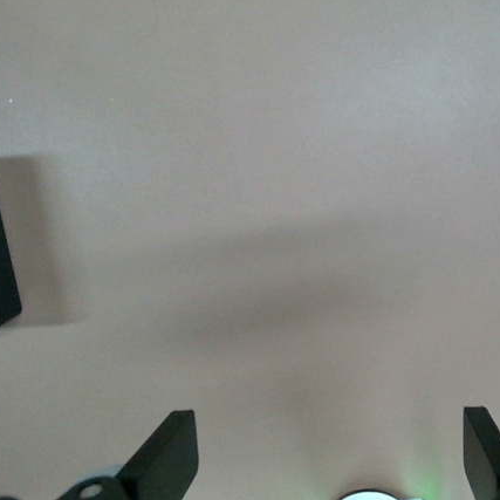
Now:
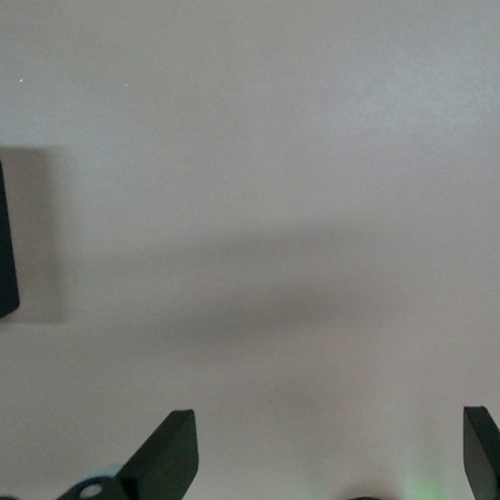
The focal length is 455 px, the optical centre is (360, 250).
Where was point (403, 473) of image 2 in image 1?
[402, 464]
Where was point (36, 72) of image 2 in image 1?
[25, 91]
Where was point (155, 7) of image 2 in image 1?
[136, 22]
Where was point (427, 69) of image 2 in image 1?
[405, 69]
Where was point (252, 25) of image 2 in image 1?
[231, 34]
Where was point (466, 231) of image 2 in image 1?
[451, 225]
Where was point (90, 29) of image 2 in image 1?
[75, 47]
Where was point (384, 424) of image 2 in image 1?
[381, 417]
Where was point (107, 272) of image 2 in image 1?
[104, 281]
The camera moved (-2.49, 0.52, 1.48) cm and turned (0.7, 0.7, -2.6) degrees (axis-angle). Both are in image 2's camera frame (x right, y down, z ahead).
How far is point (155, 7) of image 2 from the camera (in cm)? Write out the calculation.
In image 1: (136, 22)
Lens distortion: small
Corrected for the turn = (136, 22) rotated by (-0.7, -0.7, 2.6) degrees = (141, 18)
Disparity in x = 141 - 155 = -14 px
Pixels from centre = 141 - 360 = -219 px
Depth = (focal length * move right - pixels from centre * move ahead) / disparity = (455 * (-2.49) - (-219) * 1.48) / (-14) = (-1132.95 - (-324.12)) / (-14) = -808.83 / (-14) = 57.8 cm
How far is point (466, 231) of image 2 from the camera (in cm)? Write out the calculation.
In image 1: (451, 225)
Lens distortion: small
Corrected for the turn = (451, 225) rotated by (-0.7, -0.7, 2.6) degrees = (446, 235)
Disparity in x = 446 - 466 = -20 px
Pixels from centre = 446 - 360 = 86 px
Depth = (focal length * move right - pixels from centre * move ahead) / disparity = (455 * (-2.49) - 86 * 1.48) / (-20) = (-1132.95 - 127.28) / (-20) = -1260.23 / (-20) = 63.0 cm
